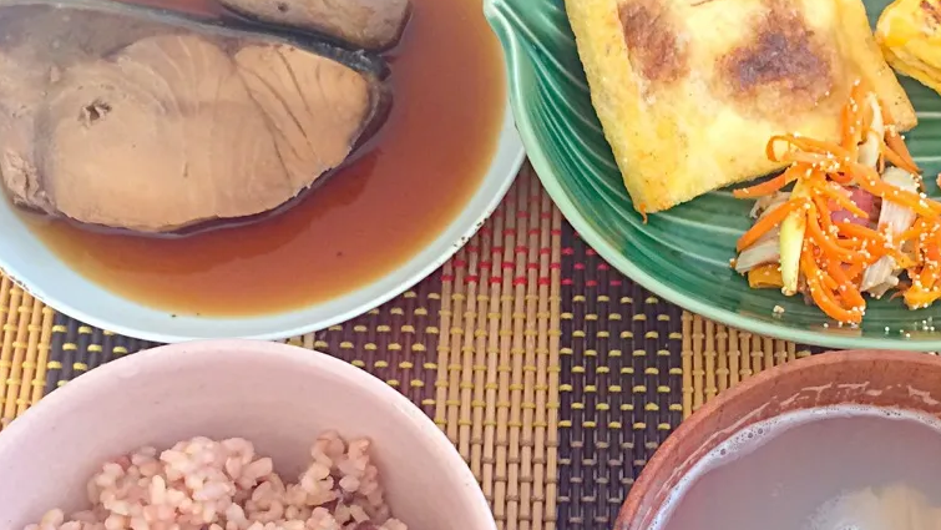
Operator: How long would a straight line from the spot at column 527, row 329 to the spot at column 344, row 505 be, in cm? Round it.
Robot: 8 cm.
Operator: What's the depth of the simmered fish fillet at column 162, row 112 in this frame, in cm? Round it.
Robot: 36 cm.
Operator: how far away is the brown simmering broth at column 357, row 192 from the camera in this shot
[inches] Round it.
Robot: 15 in.
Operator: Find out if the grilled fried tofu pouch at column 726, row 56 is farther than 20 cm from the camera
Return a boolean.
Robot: True
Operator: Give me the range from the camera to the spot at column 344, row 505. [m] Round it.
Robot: 0.29 m.
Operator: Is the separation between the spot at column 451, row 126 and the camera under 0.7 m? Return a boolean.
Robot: True
